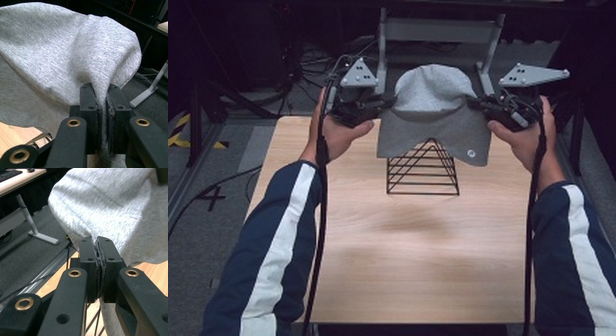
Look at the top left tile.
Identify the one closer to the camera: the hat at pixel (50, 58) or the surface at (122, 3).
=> The hat at pixel (50, 58), it seems.
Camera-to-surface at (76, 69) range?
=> Estimated at 5.4 inches.
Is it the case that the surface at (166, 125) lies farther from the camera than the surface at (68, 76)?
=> yes
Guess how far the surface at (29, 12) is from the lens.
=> Looks like 6.6 inches.
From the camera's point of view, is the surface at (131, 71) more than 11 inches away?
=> no
